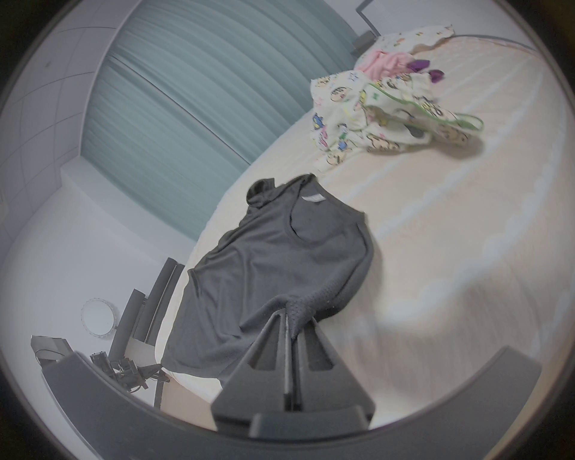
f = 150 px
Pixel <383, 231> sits 0.14 m from the camera.
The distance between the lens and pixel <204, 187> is 1.75 m.
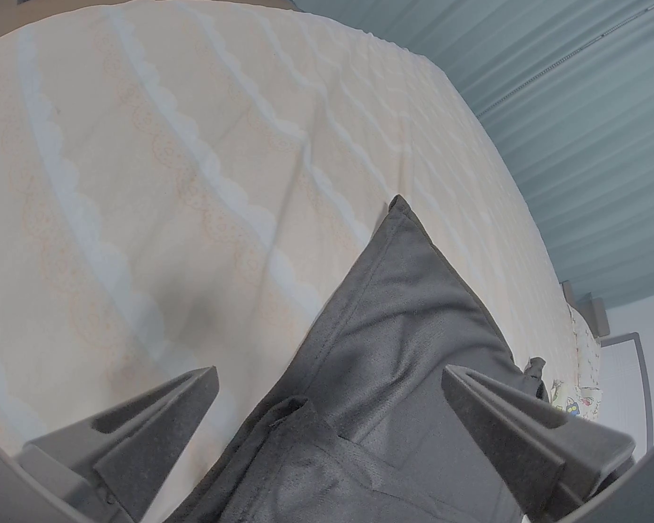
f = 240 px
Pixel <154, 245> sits 0.10 m from the camera.
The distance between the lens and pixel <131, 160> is 0.11 m.
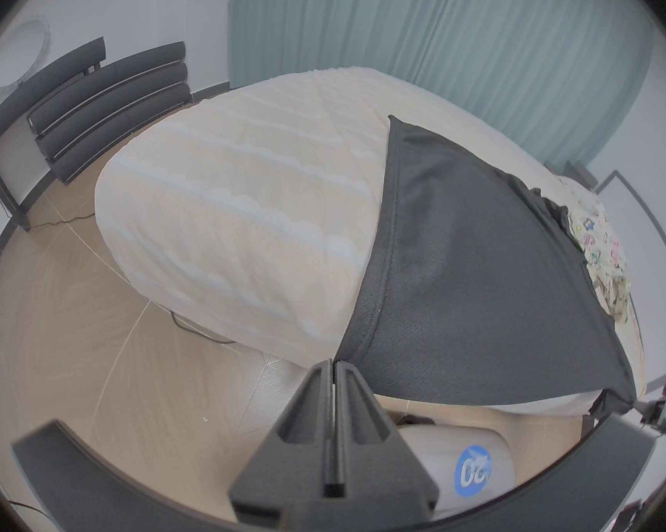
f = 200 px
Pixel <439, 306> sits 0.15 m from the camera.
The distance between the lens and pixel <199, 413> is 0.36 m.
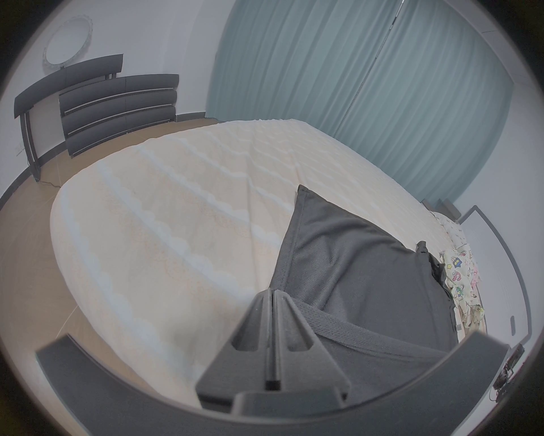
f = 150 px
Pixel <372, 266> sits 0.20 m from the camera.
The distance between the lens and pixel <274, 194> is 0.25 m.
